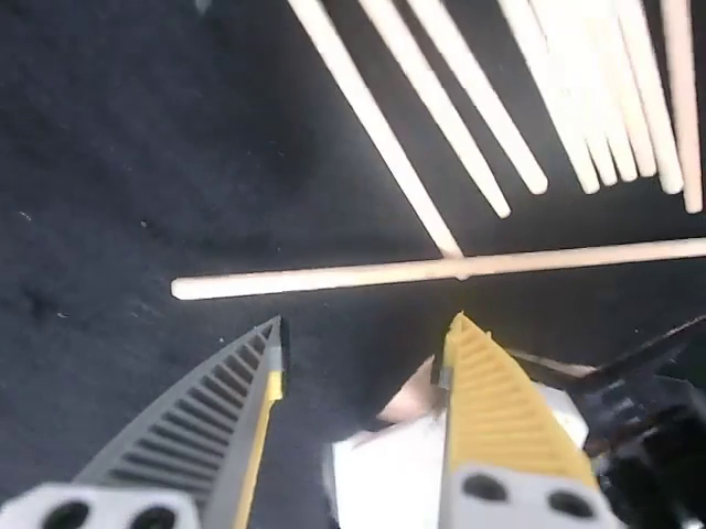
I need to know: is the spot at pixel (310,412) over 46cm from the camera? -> No
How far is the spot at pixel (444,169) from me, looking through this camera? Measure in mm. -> Around 148mm
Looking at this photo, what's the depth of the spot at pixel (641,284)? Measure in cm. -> Around 17.5cm
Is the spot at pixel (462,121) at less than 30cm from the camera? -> Yes
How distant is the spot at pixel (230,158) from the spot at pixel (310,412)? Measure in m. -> Around 0.105m
